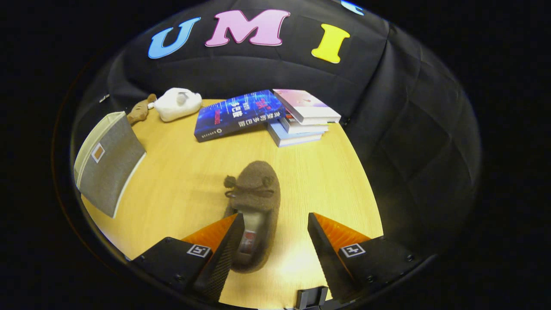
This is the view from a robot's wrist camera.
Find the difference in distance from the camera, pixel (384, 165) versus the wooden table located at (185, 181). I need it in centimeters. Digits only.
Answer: 38.2
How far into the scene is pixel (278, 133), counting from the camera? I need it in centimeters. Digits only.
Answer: 39.4
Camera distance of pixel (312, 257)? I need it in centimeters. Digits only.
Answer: 20.1
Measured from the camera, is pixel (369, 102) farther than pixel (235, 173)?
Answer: Yes.
